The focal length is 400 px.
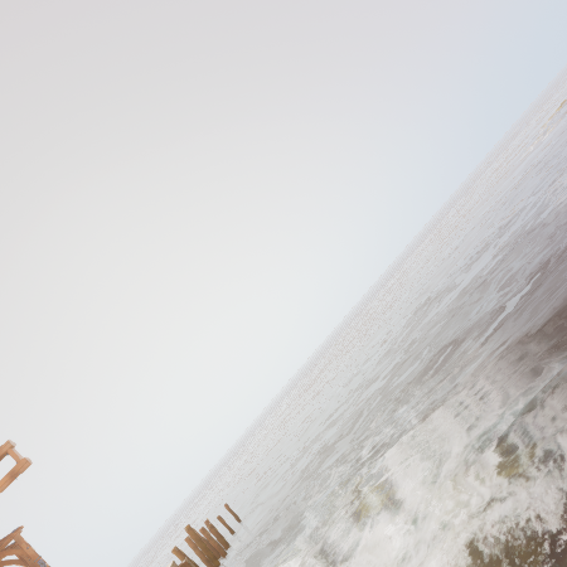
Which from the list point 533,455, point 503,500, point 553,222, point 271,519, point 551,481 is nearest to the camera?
point 551,481

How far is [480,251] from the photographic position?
83.4ft

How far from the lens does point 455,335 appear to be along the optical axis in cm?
1557

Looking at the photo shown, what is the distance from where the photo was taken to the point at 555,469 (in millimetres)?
4960

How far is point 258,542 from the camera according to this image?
17152 millimetres

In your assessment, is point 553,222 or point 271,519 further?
point 271,519

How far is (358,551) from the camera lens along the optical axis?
26.7 ft

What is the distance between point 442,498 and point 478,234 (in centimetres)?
2976

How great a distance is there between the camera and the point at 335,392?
33912mm

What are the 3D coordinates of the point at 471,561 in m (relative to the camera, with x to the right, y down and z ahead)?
(2.34, 3.46, 4.73)

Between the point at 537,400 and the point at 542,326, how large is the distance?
3.25 metres

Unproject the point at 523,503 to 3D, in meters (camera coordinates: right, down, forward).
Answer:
(3.01, 2.77, 4.81)

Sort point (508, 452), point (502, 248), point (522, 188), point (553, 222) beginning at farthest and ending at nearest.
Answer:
1. point (522, 188)
2. point (502, 248)
3. point (553, 222)
4. point (508, 452)

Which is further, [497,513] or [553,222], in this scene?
[553,222]

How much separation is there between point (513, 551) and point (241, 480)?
4857 cm

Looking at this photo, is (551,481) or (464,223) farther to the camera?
(464,223)

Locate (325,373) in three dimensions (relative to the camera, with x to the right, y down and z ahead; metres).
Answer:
(6.70, 14.40, 62.34)

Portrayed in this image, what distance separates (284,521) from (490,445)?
1230 centimetres

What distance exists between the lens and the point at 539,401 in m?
6.95

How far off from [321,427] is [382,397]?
30.7 feet

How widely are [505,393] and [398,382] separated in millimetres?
9440

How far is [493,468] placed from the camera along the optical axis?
251 inches

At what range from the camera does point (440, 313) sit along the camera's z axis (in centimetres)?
2148
